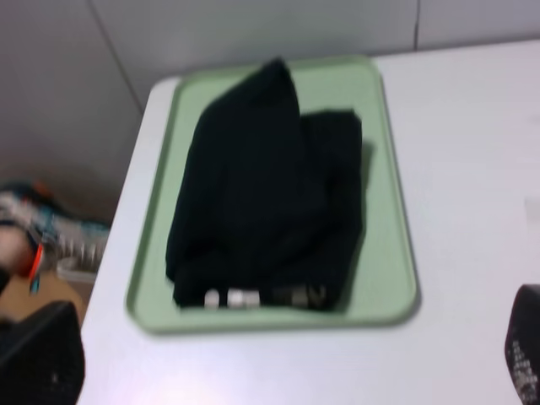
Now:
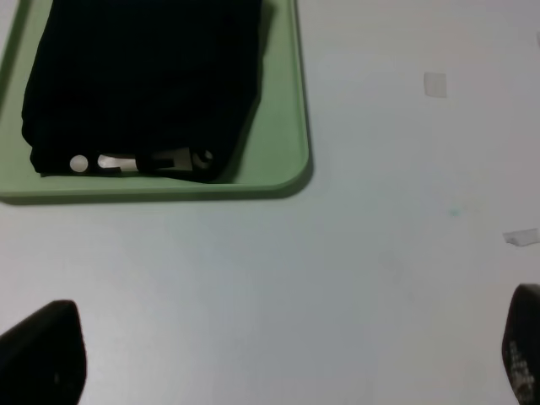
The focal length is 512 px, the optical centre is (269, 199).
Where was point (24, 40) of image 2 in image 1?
[164, 188]
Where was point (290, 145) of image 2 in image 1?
[397, 275]
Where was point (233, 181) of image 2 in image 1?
[345, 312]
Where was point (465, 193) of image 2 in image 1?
out of view
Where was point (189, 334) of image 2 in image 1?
out of view
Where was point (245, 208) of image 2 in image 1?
[358, 339]
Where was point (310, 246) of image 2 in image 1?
[424, 379]
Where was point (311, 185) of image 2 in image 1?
[421, 314]
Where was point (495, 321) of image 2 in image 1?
out of view
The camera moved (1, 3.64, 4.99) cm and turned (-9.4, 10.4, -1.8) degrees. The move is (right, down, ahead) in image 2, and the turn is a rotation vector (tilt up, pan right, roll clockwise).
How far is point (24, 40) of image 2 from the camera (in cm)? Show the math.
Match in image 1: (164, 188)
Lens distortion: small
Without the rotation = (164, 188) rotated by (9.4, -10.4, 1.8) degrees = (61, 94)
Shift in y = 94 − 40 = 54 px
Pixels from centre = 94 − 199 = -105 px
Depth = (focal length × move down − pixels from centre × move ahead) ÷ shift = (512 × 3.64 − (-105) × 4.99) ÷ 54 = (1863.68 − (-523.95)) ÷ 54 = 2387.63 ÷ 54 = 44.2 cm
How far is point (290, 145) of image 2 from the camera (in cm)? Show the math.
Match in image 1: (397, 275)
Lens distortion: small
Without the rotation = (397, 275) rotated by (9.4, -10.4, 1.8) degrees = (299, 192)
Shift in y = 192 − 145 = 47 px
Pixels from centre = 192 − 199 = -7 px
Depth = (focal length × move down − pixels from centre × move ahead) ÷ shift = (512 × 3.64 − (-7) × 4.99) ÷ 47 = (1863.68 − (-34.93)) ÷ 47 = 1898.61 ÷ 47 = 40.4 cm
